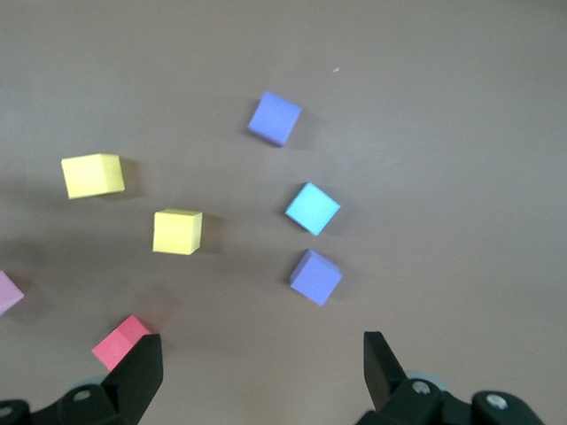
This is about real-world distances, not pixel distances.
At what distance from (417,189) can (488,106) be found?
178mm

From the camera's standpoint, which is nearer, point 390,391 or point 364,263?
point 390,391

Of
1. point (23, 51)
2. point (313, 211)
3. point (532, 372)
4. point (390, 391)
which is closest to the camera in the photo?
point (390, 391)

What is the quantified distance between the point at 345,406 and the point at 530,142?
56.7cm

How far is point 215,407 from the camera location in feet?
2.079

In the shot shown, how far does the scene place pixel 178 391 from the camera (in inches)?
24.86

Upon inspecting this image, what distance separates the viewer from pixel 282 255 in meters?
0.600

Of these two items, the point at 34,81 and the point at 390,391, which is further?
the point at 34,81

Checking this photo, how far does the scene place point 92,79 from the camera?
0.572 metres

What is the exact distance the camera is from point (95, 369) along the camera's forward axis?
2.063ft

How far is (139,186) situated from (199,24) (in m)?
0.289

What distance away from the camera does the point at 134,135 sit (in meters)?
0.581

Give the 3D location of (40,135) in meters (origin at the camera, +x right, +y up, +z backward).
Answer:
(-0.421, 0.135, -0.582)

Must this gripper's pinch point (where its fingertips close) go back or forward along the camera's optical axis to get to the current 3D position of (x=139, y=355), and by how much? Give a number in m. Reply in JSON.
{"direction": "back", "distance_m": 0.035}

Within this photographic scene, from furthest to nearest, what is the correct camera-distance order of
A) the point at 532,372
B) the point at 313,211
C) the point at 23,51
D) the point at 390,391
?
the point at 532,372
the point at 23,51
the point at 313,211
the point at 390,391

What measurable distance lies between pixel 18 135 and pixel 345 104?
56.1cm

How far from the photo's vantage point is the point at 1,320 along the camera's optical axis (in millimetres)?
618

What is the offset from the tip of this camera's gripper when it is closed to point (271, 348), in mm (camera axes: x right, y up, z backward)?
(-15, -184, -454)

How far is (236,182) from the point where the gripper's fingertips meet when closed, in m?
0.445

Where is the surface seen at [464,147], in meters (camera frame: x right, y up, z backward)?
(0.300, 0.112, -0.572)

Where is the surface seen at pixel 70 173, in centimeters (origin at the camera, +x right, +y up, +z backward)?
(-33.3, 6.2, -52.6)

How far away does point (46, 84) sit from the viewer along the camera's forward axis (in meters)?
0.574

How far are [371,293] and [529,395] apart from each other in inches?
13.71

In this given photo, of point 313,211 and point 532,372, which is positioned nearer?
point 313,211

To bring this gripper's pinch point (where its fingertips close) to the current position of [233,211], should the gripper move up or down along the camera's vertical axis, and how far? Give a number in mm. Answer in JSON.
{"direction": "up", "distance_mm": 64}

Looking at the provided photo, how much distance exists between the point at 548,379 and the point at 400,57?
24.70 inches

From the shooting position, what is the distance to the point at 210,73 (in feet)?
1.864
